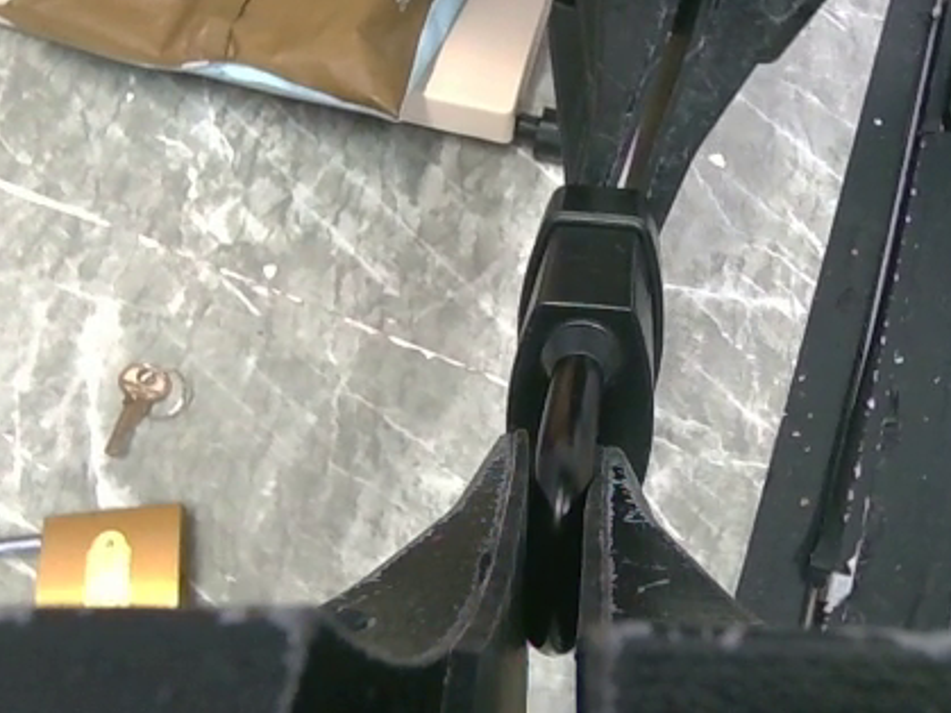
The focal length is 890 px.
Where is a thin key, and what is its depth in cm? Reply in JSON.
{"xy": [141, 382], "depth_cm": 38.3}
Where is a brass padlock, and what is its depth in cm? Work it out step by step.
Location: (116, 557)
Edge pixels: (41, 556), (182, 556)
Span in pixels = 182 - 41 = 141 px
True span: about 5.1 cm
Distance from the camera = focal length * true span / span in pixels = 890 * 5.1 / 141 = 32.2 cm
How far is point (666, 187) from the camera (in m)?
0.192
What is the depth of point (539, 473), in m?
0.126
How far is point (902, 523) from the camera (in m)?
0.427
